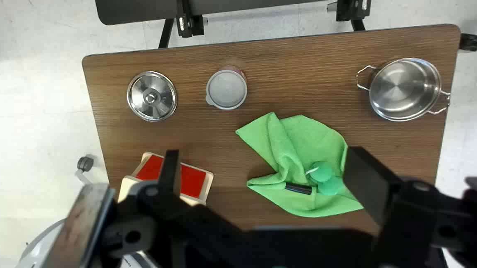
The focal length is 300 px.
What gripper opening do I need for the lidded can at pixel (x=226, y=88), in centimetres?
6.9 centimetres
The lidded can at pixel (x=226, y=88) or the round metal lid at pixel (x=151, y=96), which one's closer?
the lidded can
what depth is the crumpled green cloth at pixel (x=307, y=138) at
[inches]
22.2 inches
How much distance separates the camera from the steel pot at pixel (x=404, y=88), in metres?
0.497 metres
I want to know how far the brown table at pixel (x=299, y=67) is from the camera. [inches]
20.7 inches
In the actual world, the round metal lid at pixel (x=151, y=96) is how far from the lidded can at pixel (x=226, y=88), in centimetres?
16.3 centimetres
